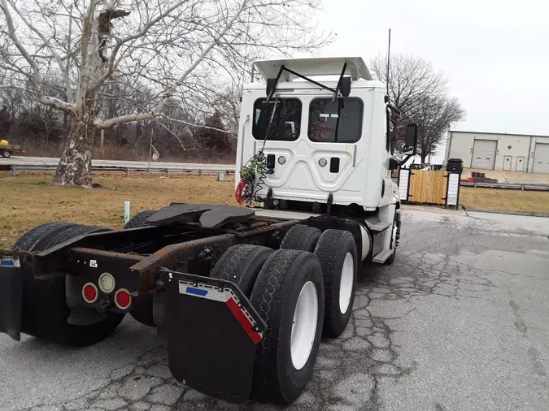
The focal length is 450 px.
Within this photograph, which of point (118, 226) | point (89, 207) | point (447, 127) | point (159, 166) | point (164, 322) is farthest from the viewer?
point (447, 127)

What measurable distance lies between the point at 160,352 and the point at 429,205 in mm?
18130

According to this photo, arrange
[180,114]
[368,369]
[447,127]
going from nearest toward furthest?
[368,369] → [180,114] → [447,127]

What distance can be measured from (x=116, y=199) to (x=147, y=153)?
1402 inches

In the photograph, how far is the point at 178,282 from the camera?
2.59 metres

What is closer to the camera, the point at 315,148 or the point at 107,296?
the point at 107,296

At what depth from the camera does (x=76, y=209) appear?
36.6ft

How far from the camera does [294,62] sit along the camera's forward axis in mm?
5973

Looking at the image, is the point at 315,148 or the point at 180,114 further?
the point at 180,114

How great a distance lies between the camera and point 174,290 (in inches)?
103

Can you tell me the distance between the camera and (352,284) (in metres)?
4.62

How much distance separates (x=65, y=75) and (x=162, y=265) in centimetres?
1591

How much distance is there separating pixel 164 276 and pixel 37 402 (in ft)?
4.06

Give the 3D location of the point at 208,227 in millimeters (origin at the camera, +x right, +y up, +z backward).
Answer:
(-514, -174, -3514)

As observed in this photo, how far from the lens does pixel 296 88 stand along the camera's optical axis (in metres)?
6.06

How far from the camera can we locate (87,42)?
48.8 ft

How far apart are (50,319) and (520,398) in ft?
11.3

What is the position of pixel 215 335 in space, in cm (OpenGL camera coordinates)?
(-33, -73, -253)

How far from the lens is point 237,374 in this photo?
2514mm

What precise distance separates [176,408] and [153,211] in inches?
106

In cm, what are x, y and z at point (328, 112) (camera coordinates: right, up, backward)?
(71, 122, -591)

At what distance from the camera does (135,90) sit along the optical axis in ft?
54.1
